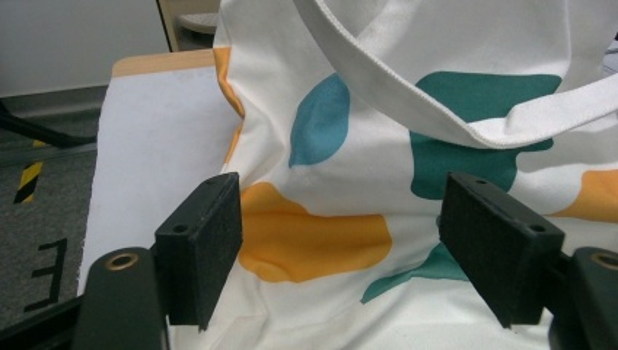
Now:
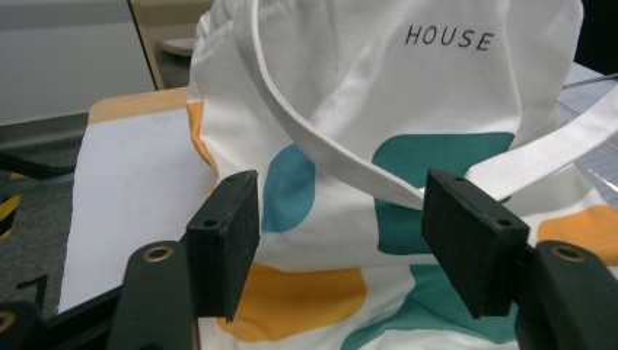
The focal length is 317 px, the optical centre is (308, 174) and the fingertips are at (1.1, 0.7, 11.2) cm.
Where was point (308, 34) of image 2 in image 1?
out of view
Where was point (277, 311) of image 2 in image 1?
[300, 255]
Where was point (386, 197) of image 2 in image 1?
[427, 131]
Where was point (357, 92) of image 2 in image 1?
[399, 16]
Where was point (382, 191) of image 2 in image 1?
[423, 122]
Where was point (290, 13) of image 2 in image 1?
out of view
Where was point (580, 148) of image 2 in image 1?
out of view
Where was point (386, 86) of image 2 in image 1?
[431, 14]
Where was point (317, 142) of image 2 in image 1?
[360, 60]
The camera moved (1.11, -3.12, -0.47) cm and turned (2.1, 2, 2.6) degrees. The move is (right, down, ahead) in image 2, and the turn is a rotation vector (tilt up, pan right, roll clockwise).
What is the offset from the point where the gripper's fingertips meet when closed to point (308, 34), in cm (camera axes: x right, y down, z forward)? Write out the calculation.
Same point in image 1: out of view, so can't triangulate
Depth by eye ≈ 19.8 cm
Right of the camera = (x - centre x) · depth / focal length = (308 - 308) · 19.8 / 317 = 0.0 cm
Down from the camera = (y - centre y) · depth / focal length = (34 - 174) · 19.8 / 317 = -8.7 cm
From the fingertips = (right, down, depth) - fingertips = (0.0, -8.7, 19.8) - (1.1, 0.7, 11.2) = (-1.1, -9.4, 8.6) cm
Between the fingers? no
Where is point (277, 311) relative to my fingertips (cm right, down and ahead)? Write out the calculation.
Same point in image 1: (300, 255)
Lens distortion: small
Corrected for the turn = (300, 255) rotated by (-2.1, -2, -2.6) degrees = (293, 268)
Disparity in y = 268 - 311 = -43 px
Pixels from centre = 268 - 174 = 94 px
Depth = (focal length · move down - pixels from centre · move ahead) / disparity = (317 · (-3.12) - 94 · (-0.47)) / (-43) = (-989.04 - (-44.18)) / (-43) = -944.86 / (-43) = 22.0 cm
Right of the camera = (x - centre x) · depth / focal length = (277 - 308) · 22.0 / 317 = -2.2 cm
Down from the camera = (y - centre y) · depth / focal length = (311 - 174) · 22.0 / 317 = 9.5 cm
From the fingertips = (right, down, depth) - fingertips = (-2.2, 9.5, 22.0) - (1.1, 0.7, 11.2) = (-3.3, 8.8, 10.8) cm
Between the fingers? no
